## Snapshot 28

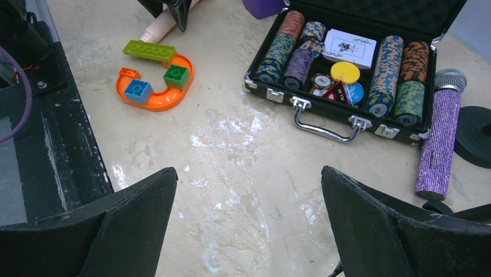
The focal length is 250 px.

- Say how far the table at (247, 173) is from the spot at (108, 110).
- 267 mm.
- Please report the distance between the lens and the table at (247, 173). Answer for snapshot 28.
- 380 mm.
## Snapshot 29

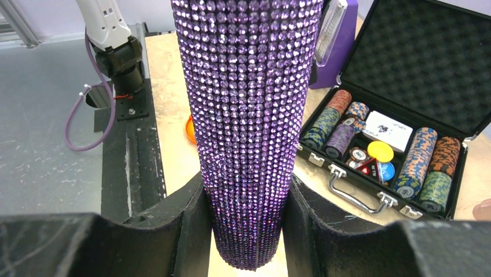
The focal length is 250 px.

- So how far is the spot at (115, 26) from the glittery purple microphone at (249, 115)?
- 500 mm.
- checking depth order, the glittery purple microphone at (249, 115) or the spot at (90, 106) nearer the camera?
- The glittery purple microphone at (249, 115).
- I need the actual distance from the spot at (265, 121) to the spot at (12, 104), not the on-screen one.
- 742 mm.
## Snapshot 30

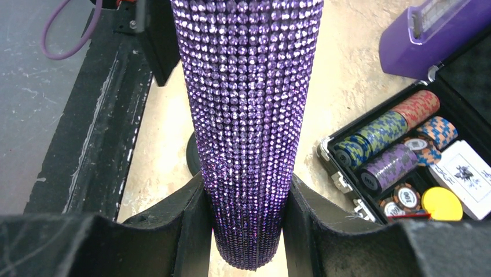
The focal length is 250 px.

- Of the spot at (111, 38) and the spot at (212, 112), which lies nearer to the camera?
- The spot at (212, 112).
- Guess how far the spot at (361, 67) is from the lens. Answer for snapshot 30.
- 428 mm.
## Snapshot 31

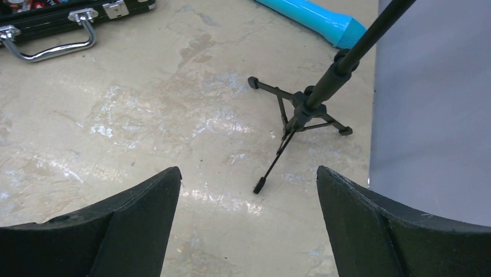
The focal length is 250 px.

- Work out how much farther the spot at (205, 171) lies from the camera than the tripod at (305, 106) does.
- 65 mm.
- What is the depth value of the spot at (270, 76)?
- 384 mm.
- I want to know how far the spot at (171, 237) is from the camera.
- 301 mm.
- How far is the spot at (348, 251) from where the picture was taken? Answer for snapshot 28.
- 108 mm.
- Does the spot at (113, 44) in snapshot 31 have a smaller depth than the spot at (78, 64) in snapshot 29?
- Yes.
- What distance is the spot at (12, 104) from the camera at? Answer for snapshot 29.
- 568 mm.
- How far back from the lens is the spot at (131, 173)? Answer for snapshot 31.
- 316 mm.
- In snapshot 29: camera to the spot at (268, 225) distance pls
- 107 mm.
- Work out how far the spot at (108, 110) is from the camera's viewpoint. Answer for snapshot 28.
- 432 mm.
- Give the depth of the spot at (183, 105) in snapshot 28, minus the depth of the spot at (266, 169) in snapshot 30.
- 351 mm.
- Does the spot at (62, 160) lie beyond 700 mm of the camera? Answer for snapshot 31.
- No.
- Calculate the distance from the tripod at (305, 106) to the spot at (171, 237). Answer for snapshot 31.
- 219 mm.
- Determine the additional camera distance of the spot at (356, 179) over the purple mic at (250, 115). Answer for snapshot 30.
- 245 mm.
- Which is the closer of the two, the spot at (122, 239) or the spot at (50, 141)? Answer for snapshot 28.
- The spot at (122, 239).
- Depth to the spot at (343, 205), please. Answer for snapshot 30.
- 344 mm.
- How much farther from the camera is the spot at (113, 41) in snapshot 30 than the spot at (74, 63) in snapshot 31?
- 64 mm.
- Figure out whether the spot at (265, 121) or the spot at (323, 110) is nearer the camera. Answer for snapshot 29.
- The spot at (265, 121).
